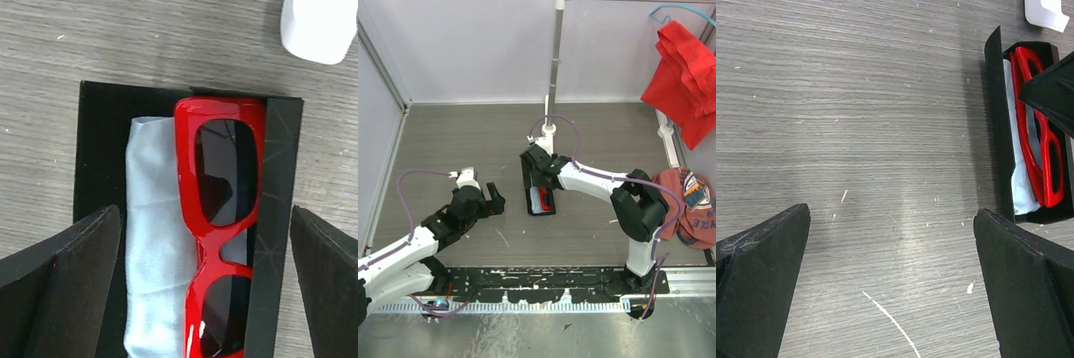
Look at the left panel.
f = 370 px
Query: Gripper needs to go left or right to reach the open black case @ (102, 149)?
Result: Left
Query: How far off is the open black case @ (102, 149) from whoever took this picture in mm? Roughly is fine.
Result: 156 millimetres
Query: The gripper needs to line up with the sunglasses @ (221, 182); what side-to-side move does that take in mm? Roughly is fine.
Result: Right 8 millimetres
